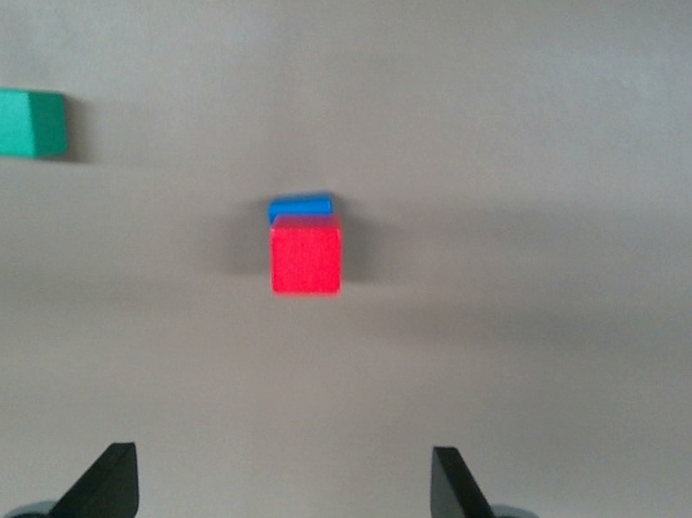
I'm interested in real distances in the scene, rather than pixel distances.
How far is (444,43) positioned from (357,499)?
1.463 feet

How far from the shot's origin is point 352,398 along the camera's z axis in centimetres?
48.7

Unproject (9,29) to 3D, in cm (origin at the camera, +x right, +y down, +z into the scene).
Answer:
(-26.7, -18.3, 38.9)

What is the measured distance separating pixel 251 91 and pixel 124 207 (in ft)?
0.490

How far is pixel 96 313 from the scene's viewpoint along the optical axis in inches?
17.92

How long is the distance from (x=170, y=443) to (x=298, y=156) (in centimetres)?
31.6

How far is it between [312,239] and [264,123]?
0.133 m

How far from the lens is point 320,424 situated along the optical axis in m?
0.494

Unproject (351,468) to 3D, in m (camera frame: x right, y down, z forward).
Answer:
(0.005, 0.217, 0.509)

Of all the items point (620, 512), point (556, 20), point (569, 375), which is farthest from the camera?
point (620, 512)

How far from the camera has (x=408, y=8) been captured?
1.301 feet

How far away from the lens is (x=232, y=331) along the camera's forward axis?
0.464 m

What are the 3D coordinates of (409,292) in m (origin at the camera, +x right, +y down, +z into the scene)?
(0.057, 0.031, 0.459)

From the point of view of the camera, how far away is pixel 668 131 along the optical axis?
0.428m

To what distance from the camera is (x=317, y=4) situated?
1.290 ft

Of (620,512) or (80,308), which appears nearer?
(80,308)

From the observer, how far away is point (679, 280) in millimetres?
464

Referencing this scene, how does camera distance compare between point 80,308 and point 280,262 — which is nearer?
point 280,262

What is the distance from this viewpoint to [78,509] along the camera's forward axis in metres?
0.109

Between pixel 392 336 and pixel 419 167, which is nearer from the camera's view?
pixel 419 167

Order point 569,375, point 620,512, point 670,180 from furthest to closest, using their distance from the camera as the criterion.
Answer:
1. point 620,512
2. point 569,375
3. point 670,180

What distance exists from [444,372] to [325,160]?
0.754ft

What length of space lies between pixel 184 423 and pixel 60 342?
143 millimetres
